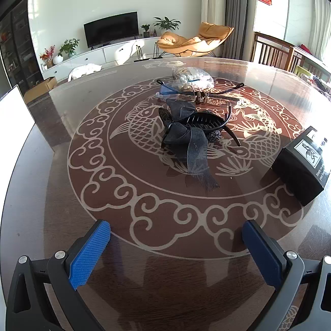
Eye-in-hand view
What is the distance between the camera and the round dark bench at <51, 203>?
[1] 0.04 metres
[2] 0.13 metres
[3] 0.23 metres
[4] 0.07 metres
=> [2]
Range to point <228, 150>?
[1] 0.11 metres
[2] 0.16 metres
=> [2]
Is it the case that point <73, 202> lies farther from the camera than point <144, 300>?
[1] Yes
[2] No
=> [1]
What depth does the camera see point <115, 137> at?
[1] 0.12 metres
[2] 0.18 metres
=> [2]
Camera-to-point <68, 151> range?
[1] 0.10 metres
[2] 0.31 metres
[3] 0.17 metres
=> [3]
